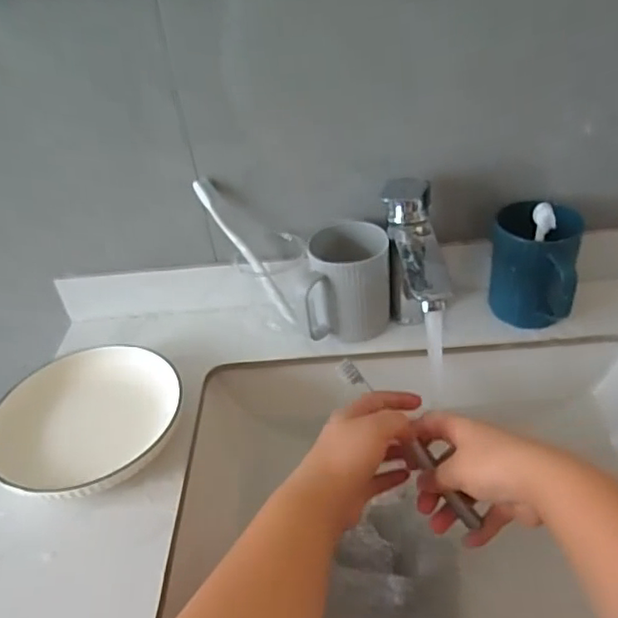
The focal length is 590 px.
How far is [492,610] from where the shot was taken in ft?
1.517

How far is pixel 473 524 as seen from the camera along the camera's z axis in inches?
20.24

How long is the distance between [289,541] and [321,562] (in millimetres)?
30

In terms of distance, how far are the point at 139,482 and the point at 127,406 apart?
0.583 ft

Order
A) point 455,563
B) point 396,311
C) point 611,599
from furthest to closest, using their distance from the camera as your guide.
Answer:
1. point 396,311
2. point 455,563
3. point 611,599

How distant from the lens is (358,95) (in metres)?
0.674

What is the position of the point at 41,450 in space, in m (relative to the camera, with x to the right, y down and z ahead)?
(-0.265, 0.141, 0.584)

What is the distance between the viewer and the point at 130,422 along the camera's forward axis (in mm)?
673

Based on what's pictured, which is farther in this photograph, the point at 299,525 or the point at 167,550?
the point at 167,550

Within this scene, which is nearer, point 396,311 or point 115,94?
point 115,94

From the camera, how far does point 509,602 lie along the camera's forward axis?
0.464m

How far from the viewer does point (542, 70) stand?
0.603 meters

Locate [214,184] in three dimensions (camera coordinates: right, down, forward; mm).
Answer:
(-97, -128, 607)

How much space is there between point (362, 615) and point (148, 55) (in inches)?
20.56

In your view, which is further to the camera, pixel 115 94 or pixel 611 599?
pixel 115 94

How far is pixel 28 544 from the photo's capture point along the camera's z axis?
1.561 ft

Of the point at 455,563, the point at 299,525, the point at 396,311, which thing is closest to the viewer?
the point at 299,525

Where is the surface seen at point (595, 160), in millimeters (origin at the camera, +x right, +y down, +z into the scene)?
(302, -157, 621)

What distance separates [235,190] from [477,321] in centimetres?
29.5

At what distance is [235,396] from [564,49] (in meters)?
0.489

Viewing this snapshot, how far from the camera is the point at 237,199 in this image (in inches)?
24.50

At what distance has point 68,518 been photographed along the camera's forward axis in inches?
19.17

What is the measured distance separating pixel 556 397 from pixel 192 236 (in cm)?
46.6
